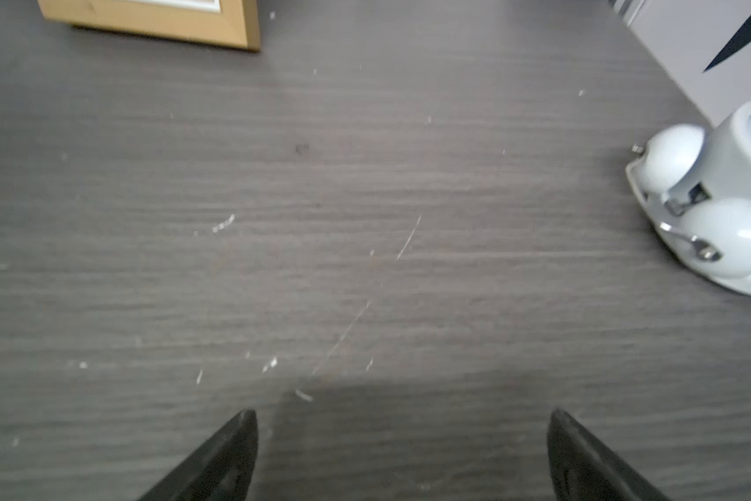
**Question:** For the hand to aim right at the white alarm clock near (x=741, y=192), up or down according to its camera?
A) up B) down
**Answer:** A)

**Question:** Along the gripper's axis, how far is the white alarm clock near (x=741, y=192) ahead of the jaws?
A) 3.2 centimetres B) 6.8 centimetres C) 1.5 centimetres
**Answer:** B)

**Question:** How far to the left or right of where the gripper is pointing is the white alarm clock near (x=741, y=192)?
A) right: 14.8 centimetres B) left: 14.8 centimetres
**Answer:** A)

